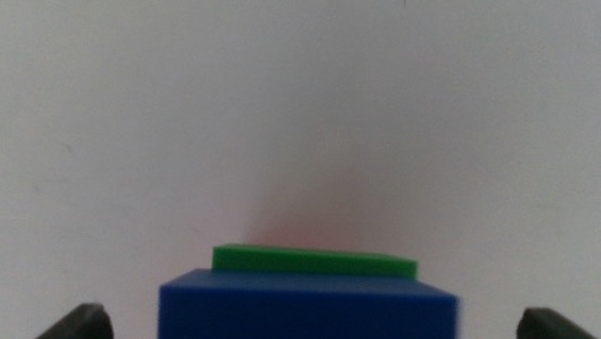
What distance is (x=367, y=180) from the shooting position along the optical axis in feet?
0.845

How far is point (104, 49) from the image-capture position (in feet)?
0.834

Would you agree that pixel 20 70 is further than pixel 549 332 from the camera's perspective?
Yes

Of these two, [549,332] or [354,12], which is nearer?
[549,332]

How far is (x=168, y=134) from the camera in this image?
9.96 inches

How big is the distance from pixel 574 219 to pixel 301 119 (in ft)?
0.370

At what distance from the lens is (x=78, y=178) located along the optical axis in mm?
248

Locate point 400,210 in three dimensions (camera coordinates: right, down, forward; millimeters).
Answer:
(39, 16, 257)

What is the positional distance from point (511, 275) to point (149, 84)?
15.9cm

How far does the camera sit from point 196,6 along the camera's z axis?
0.259 meters

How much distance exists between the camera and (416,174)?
25.9cm

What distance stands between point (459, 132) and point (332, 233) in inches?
2.54

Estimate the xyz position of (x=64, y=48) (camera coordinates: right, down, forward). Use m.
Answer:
(-0.092, -0.047, 0.253)

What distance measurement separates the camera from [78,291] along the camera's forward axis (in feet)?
0.801

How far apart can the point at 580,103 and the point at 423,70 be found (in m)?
0.063

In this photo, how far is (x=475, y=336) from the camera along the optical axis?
0.832 ft

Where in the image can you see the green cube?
[313,262]
